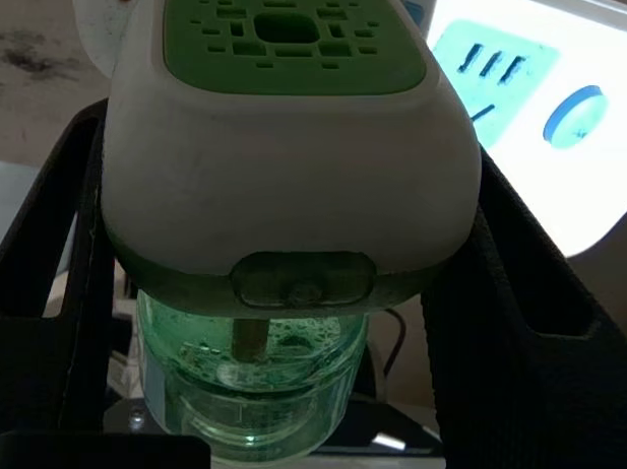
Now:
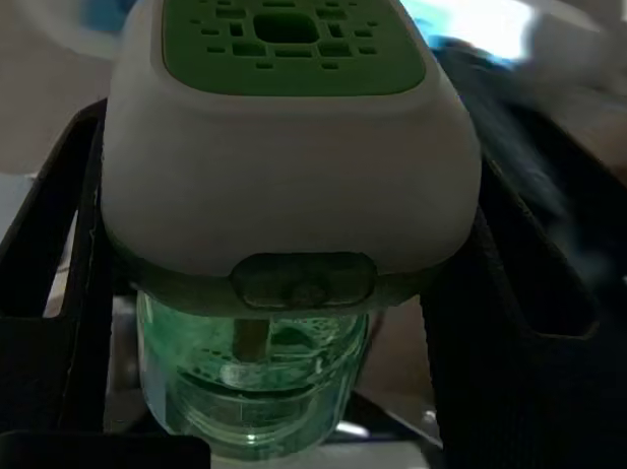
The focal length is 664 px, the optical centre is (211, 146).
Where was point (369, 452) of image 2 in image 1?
[407, 466]
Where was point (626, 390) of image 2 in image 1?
on the gripper
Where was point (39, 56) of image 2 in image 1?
hidden
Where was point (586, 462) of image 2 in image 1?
on the gripper
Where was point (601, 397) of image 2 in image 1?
on the gripper
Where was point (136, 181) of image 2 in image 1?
on the gripper
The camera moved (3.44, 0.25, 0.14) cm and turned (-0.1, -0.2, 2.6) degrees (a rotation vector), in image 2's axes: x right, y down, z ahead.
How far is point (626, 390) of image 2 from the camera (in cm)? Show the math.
In image 1: it moves with the camera, so can't triangulate
Depth by eye ~ 7.6 cm
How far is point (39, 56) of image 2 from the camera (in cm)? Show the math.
In image 1: hidden, so can't triangulate
Depth by eye ~ 19.7 cm
